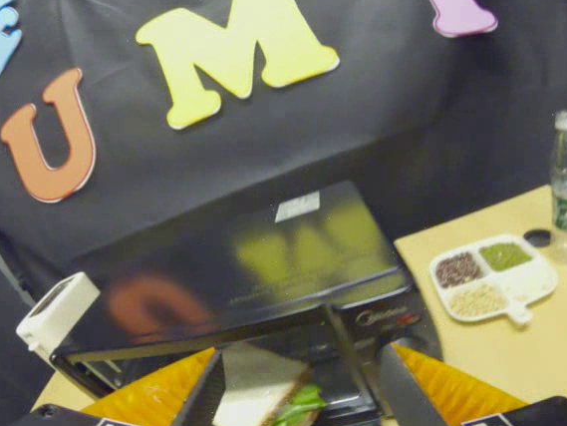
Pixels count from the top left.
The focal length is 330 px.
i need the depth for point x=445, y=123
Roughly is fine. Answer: 547 mm.
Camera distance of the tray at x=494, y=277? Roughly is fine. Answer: 362 mm.
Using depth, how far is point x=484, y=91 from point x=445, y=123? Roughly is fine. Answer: 128 mm.
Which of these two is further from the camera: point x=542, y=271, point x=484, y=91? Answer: Point x=484, y=91.
